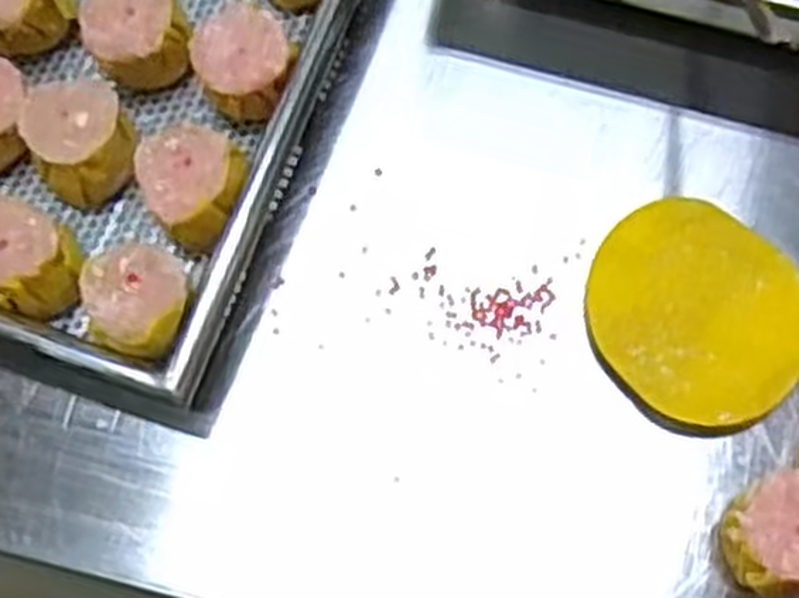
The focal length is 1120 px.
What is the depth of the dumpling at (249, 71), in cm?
41.4
